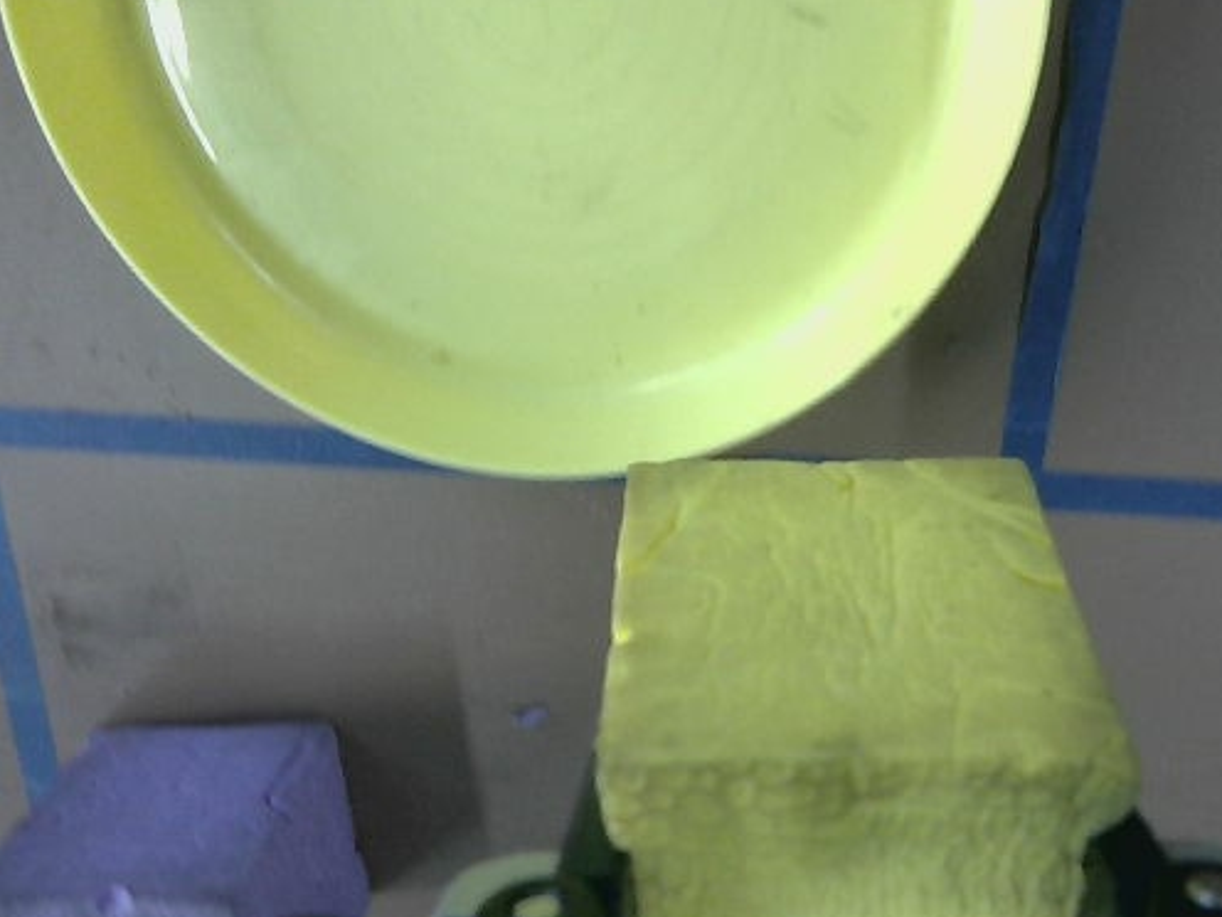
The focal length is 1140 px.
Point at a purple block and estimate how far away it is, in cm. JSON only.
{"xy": [186, 841], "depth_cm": 24.8}
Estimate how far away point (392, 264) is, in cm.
23.3
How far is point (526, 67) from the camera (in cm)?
21.9
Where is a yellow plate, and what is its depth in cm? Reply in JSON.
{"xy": [545, 117], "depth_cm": 22.2}
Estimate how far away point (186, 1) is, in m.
0.214
